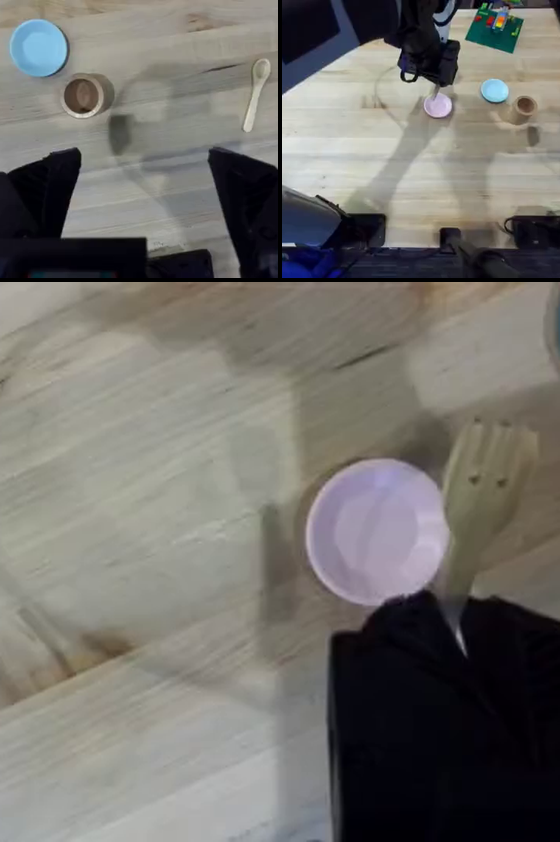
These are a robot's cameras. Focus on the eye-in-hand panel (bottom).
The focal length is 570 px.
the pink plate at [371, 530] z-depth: 12.0 inches
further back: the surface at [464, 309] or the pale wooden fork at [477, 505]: the surface at [464, 309]
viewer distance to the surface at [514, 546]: 12.6 inches
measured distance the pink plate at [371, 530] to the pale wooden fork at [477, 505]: 4.8 inches
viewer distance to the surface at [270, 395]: 11.3 inches
